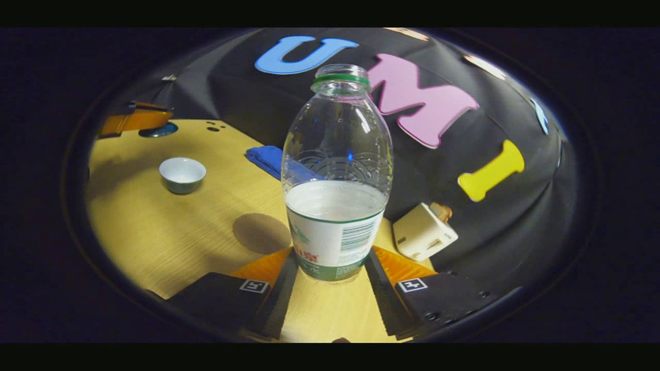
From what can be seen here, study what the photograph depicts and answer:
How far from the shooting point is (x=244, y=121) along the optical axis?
0.629 metres

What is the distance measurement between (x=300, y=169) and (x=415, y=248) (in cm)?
53.8

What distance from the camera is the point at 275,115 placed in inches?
25.43

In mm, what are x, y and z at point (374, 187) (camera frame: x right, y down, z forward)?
(26, -9, 87)

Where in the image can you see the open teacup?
[181, 174]

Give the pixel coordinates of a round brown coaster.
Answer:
(262, 232)

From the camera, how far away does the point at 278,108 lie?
0.624 m

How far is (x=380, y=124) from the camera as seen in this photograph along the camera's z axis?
0.264ft

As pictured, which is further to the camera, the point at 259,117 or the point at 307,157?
the point at 259,117

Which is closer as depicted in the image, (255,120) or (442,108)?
(442,108)

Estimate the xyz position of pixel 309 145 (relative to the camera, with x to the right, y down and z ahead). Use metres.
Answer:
(-0.008, -0.032, 0.080)

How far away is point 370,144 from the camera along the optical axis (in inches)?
3.07

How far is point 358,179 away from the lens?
0.083 metres

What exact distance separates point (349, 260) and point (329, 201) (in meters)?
0.056

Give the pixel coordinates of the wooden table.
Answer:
(154, 226)

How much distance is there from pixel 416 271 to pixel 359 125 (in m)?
0.109

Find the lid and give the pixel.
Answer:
(157, 130)

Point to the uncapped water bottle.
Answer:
[336,196]

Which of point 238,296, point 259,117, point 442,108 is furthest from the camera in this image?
point 259,117

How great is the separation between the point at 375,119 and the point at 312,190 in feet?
0.181

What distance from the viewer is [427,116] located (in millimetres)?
464

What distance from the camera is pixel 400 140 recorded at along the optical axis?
0.545m
